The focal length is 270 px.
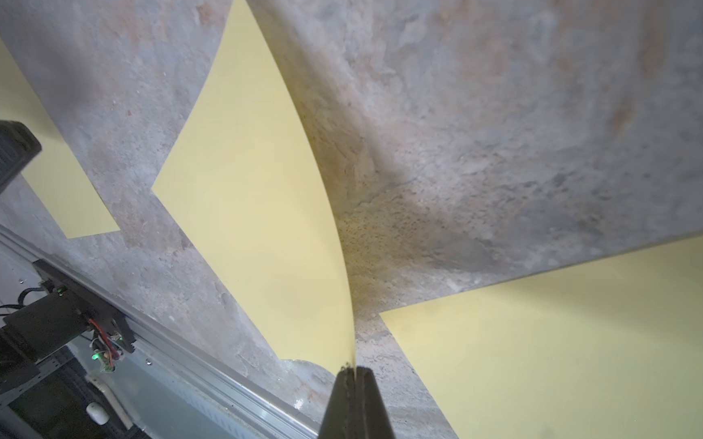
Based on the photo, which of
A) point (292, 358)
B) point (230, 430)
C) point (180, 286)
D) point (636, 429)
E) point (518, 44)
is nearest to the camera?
point (518, 44)

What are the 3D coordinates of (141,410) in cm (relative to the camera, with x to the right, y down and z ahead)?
(-46.3, 39.4, 59.3)

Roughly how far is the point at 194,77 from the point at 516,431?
225 millimetres

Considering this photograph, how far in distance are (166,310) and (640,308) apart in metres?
0.34

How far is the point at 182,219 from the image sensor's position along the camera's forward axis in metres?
0.19

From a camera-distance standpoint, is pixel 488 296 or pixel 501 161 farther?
pixel 488 296

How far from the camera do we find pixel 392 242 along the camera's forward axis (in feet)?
0.39

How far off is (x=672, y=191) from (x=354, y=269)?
110mm

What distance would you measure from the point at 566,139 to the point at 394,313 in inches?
3.80

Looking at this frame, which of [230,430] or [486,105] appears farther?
[230,430]

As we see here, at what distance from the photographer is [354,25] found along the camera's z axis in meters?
0.09

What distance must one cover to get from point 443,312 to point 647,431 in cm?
8.4

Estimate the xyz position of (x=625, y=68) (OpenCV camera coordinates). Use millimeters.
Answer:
(68, -35, 68)

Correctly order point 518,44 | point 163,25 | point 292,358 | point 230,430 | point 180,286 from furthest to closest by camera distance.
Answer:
point 230,430 → point 180,286 → point 292,358 → point 163,25 → point 518,44

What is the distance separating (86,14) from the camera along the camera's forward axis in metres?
0.15

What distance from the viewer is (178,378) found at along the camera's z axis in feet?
1.16

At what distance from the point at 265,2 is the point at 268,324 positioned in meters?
0.17

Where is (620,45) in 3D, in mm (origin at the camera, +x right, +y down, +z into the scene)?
(65, -39, 67)

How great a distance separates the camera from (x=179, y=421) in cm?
46.4

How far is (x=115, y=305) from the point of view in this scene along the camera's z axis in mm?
332

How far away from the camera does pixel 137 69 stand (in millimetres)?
146

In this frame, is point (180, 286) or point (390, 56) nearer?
point (390, 56)

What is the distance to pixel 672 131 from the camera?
69 mm
